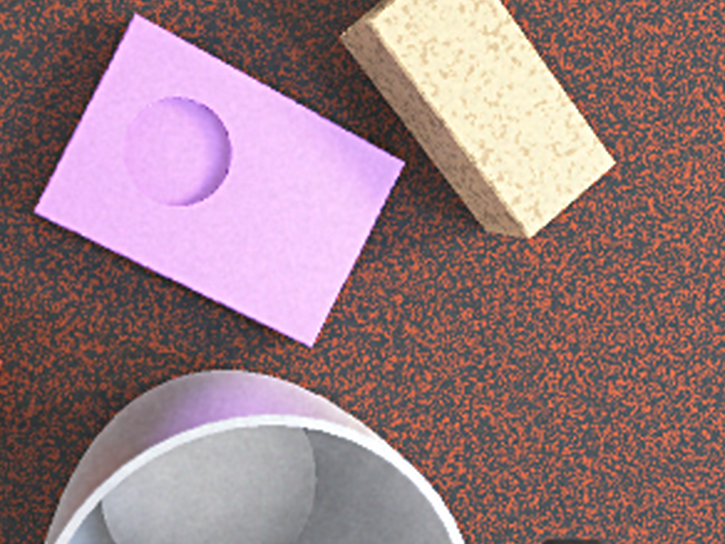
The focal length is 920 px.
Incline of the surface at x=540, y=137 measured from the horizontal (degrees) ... 0°
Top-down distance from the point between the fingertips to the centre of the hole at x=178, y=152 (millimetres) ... 57 millimeters
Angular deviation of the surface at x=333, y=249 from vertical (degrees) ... 90°
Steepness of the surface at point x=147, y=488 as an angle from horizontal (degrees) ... 0°
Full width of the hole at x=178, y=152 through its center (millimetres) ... 29 millimeters
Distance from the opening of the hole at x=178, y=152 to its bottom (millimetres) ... 4 millimeters
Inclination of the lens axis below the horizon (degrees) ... 73°
